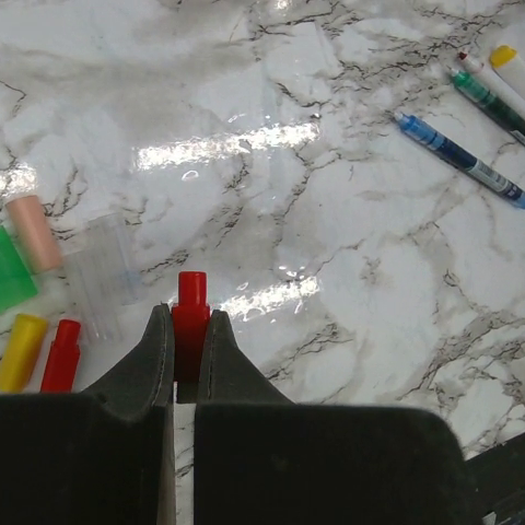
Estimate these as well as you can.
Give me the width of the pink cap at pixel [26, 212], please. Use metres.
0.012 metres
Report the depth value at the yellow cap at pixel [28, 330].
(A) 0.172 metres
(B) 0.081 metres
(C) 0.369 metres
A
How much does the pink cap at pixel [26, 212] measure along its longest side?
(A) 0.030 metres
(B) 0.016 metres
A
Give me the range from the camera to the pink cap at pixel [26, 212].
(A) 0.108 metres
(B) 0.168 metres
B
